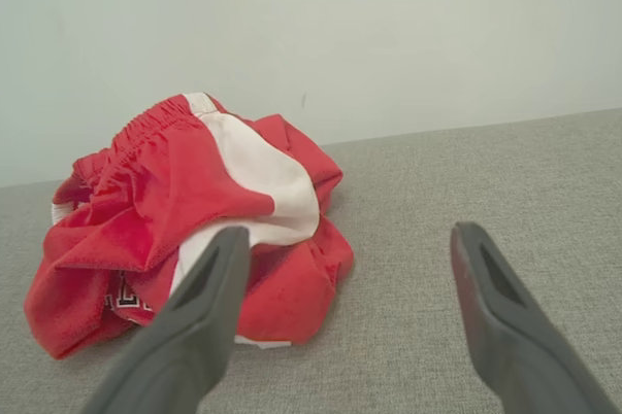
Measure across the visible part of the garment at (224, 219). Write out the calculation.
Physical size ≈ 13.1 cm
Edges: (49, 230), (323, 214)
Size in the image = sqrt((323 - 49)^2 + (230 - 214)^2) = 274 px
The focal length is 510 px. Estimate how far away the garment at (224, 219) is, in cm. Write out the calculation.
Depth = focal length * physical size / size in the image = 510 * 13.1 / 274 = 24.4 cm
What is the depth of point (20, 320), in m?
0.292
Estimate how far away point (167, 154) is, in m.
0.232
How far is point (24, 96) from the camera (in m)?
0.651
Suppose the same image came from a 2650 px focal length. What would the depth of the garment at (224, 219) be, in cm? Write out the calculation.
Depth = focal length * physical size / size in the image = 2650 * 13.1 / 274 = 126.7 cm
